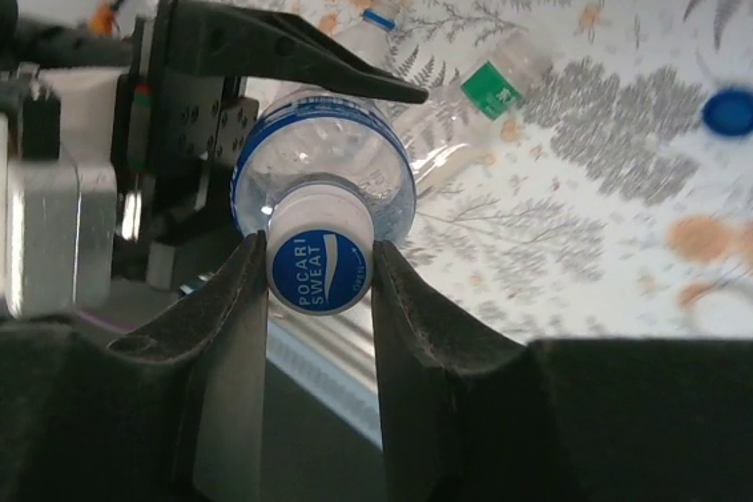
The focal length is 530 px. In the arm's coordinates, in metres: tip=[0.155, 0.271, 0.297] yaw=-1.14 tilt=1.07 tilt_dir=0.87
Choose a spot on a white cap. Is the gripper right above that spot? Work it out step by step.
White cap: at (319, 228)
Going straight down, the gripper lands at: (323, 247)
Offset right in the picture ≈ 0.012 m
Offset up in the picture ≈ 0.007 m
Picture right, in the arm's axes = (cos(yaw), sin(yaw)) = (cos(-1.14), sin(-1.14)) = (0.418, -0.909)
Picture up, in the arm's axes = (-sin(yaw), cos(yaw)) = (0.909, 0.418)
Move = offset right × picture right + offset up × picture up = 0.012 × (0.418, -0.909) + 0.007 × (0.909, 0.418) = (0.011, -0.008) m
Target = tip + move = (0.155, 0.271) + (0.011, -0.008) = (0.166, 0.263) m
Distance to move = √(0.011² + (-0.008)²) = 0.014 m
Lined up (within 0.02 m)? 0.014 < 0.02, so yes
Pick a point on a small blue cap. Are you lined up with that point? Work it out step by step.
Small blue cap: at (728, 112)
Going straight down, the gripper lands at: (323, 247)
Offset right in the picture ≈ 0.094 m
Offset up in the picture ≈ 0.070 m
Picture right, in the arm's axes = (cos(yaw), sin(yaw)) = (cos(-1.14), sin(-1.14)) = (0.418, -0.909)
Picture up, in the arm's axes = (-sin(yaw), cos(yaw)) = (0.909, 0.418)
Move = offset right × picture right + offset up × picture up = 0.094 × (0.418, -0.909) + 0.070 × (0.909, 0.418) = (0.103, -0.056) m
Target = tip + move = (0.155, 0.271) + (0.103, -0.056) = (0.258, 0.215) m
Distance to move = √(0.103² + (-0.056)²) = 0.117 m
Lined up (within 0.02 m)? 0.117 ≥ 0.02, so no
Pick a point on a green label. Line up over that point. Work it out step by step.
Green label: at (484, 88)
Going straight down, the gripper lands at: (323, 247)
Offset right in the picture ≈ -0.043 m, after correcting for the viewing angle (in raw pixels, the point is right of the landing spot)
Offset up in the picture ≈ 0.095 m
Picture right, in the arm's axes = (cos(yaw), sin(yaw)) = (cos(-1.14), sin(-1.14)) = (0.418, -0.909)
Picture up, in the arm's axes = (-sin(yaw), cos(yaw)) = (0.909, 0.418)
Move = offset right × picture right + offset up × picture up = -0.043 × (0.418, -0.909) + 0.095 × (0.909, 0.418) = (0.068, 0.079) m
Target = tip + move = (0.155, 0.271) + (0.068, 0.079) = (0.223, 0.350) m
Distance to move = √(0.068² + 0.079²) = 0.104 m
Lined up before the move (within 0.02 m)? 0.104 ≥ 0.02, so no
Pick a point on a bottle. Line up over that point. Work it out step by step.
Bottle: at (447, 132)
Going straight down, the gripper lands at: (323, 247)
Offset right in the picture ≈ -0.093 m, after correcting for the viewing angle (in raw pixels, the point is right of the landing spot)
Offset up in the picture ≈ 0.073 m
Picture right, in the arm's axes = (cos(yaw), sin(yaw)) = (cos(-1.14), sin(-1.14)) = (0.418, -0.909)
Picture up, in the arm's axes = (-sin(yaw), cos(yaw)) = (0.909, 0.418)
Move = offset right × picture right + offset up × picture up = -0.093 × (0.418, -0.909) + 0.073 × (0.909, 0.418) = (0.027, 0.115) m
Target = tip + move = (0.155, 0.271) + (0.027, 0.115) = (0.182, 0.386) m
Distance to move = √(0.027² + 0.115²) = 0.118 m
Lined up before the move (within 0.02 m)? 0.118 ≥ 0.02, so no
